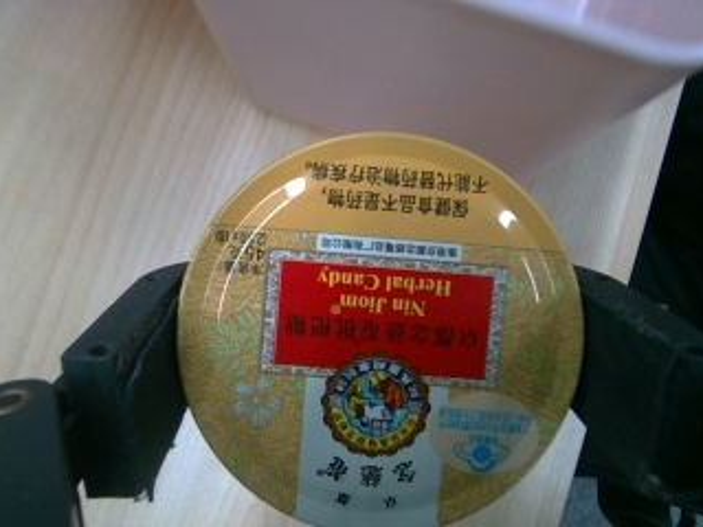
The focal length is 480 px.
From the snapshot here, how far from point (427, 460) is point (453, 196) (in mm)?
42

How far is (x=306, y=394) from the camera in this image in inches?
3.00

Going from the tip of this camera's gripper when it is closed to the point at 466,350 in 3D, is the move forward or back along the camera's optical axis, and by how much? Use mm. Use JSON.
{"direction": "back", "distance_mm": 37}

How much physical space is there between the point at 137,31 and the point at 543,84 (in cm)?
20.1

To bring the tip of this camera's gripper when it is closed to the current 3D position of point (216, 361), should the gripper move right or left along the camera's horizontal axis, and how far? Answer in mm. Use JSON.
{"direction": "left", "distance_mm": 24}

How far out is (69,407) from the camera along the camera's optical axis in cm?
6.2

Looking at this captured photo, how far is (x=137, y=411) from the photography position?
2.57 inches

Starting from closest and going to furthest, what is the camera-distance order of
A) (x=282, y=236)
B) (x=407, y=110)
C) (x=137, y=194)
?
(x=282, y=236), (x=407, y=110), (x=137, y=194)

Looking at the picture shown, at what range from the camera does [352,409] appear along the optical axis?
3.01 inches

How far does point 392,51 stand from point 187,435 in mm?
182

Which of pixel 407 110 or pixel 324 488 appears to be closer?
pixel 324 488

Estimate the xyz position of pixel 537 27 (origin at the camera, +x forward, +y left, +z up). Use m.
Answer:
(0.104, -0.039, 0.050)

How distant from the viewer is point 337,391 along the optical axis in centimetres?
7.6

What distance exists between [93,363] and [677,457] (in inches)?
3.19

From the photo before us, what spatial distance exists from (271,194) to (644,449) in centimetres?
6.7

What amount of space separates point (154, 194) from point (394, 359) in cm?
18.6

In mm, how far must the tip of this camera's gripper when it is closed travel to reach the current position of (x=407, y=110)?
89

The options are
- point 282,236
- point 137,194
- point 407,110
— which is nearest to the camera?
point 282,236

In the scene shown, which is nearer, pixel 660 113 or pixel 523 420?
pixel 523 420

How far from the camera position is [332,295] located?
0.08 meters

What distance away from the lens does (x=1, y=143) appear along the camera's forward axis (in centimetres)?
22.5

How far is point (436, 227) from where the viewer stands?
77 mm

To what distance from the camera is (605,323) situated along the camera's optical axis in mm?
80

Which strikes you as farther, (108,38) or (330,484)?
(108,38)

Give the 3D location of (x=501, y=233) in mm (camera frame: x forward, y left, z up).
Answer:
(78, -24, 5)

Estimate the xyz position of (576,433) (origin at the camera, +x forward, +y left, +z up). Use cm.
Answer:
(21.9, -10.0, -7.6)

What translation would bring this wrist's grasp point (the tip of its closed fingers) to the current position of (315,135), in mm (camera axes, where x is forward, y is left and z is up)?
(115, 19, 69)
